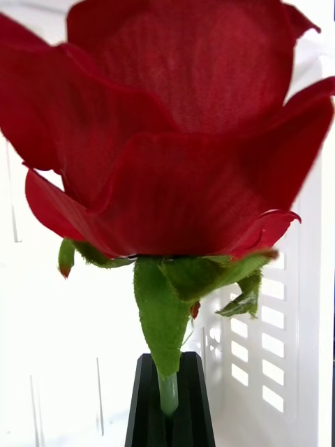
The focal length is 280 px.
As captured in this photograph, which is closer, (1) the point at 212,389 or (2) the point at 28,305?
(2) the point at 28,305

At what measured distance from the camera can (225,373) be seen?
0.929ft

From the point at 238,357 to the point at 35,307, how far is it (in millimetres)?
196

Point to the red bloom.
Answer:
[175,132]

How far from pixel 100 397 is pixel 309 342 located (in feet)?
0.590

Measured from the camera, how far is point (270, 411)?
24.5 cm

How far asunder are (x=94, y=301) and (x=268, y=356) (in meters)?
0.162

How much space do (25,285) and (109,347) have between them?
8.8 cm

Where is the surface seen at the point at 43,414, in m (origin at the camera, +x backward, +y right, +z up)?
(-0.216, -0.096, -0.152)

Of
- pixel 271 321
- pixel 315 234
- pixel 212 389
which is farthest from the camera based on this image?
pixel 212 389

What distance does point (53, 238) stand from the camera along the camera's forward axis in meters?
0.209

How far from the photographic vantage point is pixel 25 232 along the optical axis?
20.0cm

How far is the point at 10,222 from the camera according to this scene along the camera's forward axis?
19.5 cm

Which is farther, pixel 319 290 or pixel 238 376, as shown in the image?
pixel 238 376

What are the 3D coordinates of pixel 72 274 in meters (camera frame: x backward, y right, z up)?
(-0.215, -0.072, -0.040)

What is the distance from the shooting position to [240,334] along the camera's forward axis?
0.879 feet

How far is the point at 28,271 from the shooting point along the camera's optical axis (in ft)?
0.665

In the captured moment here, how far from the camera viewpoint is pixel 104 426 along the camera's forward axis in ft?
0.785
